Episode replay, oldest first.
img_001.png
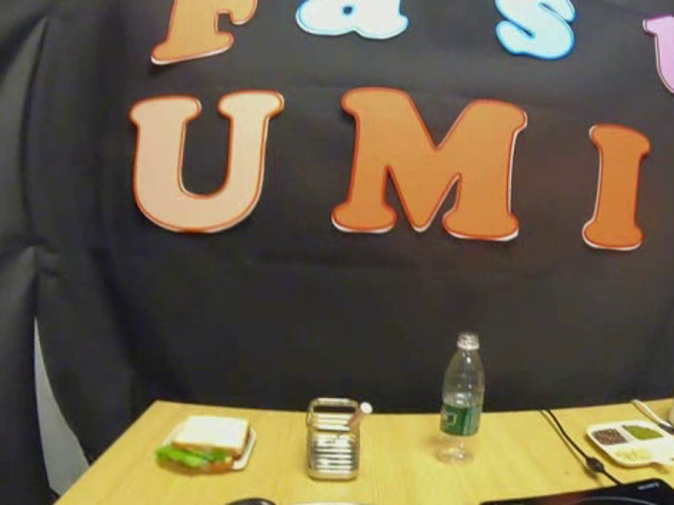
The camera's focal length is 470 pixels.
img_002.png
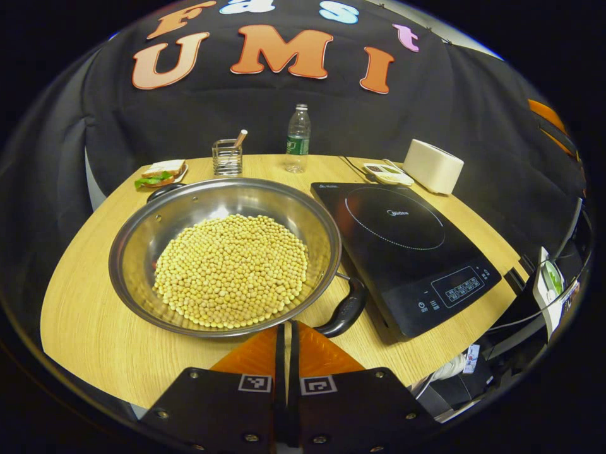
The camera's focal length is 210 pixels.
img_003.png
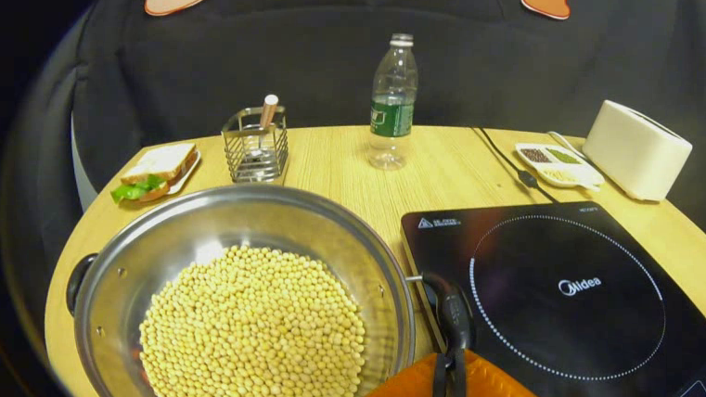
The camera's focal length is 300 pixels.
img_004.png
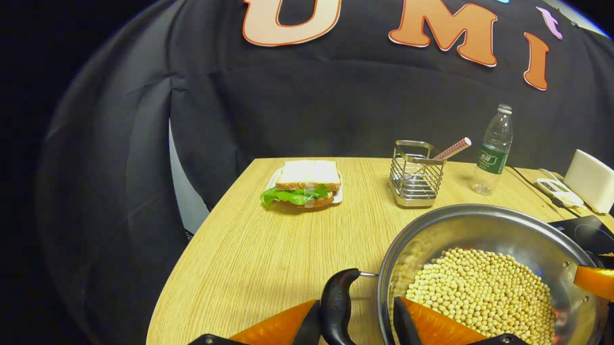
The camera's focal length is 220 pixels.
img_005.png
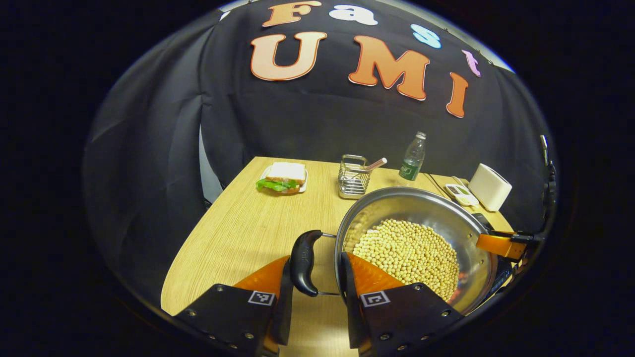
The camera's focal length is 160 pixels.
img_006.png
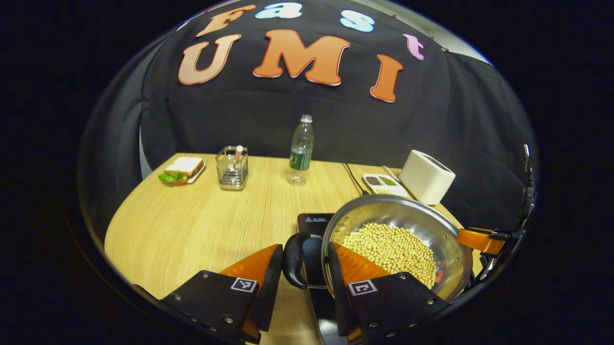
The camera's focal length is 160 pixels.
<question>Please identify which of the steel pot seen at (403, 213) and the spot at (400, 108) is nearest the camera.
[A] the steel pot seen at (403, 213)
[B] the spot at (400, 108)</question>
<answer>[A]</answer>
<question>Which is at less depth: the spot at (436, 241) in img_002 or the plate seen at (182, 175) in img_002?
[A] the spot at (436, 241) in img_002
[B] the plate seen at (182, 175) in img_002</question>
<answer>[A]</answer>
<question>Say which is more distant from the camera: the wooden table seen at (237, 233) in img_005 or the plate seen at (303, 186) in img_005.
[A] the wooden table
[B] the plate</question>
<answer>[B]</answer>
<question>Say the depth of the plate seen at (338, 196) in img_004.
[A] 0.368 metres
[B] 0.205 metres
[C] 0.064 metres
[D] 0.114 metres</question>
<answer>[A]</answer>
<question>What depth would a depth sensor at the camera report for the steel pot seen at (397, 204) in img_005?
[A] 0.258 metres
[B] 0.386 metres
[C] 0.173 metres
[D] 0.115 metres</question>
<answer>[A]</answer>
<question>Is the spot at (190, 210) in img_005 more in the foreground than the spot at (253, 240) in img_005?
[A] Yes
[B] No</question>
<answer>[B]</answer>
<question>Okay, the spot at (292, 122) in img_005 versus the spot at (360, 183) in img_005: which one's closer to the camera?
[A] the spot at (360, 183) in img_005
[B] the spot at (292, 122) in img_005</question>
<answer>[A]</answer>
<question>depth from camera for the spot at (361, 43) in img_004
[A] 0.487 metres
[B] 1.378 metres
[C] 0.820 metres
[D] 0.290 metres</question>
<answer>[A]</answer>
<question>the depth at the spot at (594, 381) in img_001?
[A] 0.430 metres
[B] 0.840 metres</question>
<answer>[B]</answer>
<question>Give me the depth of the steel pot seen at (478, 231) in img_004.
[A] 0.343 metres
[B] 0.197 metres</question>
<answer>[B]</answer>
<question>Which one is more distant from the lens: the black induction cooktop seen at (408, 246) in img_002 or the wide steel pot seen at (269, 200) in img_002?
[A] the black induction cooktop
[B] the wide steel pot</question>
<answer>[B]</answer>
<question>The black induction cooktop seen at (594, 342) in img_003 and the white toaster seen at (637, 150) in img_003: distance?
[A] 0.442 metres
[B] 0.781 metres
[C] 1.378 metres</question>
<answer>[A]</answer>
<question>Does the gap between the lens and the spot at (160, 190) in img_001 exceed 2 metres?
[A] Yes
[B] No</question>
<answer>[B]</answer>
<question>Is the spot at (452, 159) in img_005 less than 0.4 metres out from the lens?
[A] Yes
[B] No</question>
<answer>[B]</answer>
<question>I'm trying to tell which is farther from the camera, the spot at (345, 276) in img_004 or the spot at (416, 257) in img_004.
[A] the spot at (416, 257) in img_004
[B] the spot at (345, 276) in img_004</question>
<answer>[A]</answer>
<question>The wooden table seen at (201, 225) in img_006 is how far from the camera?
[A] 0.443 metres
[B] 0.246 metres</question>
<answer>[B]</answer>
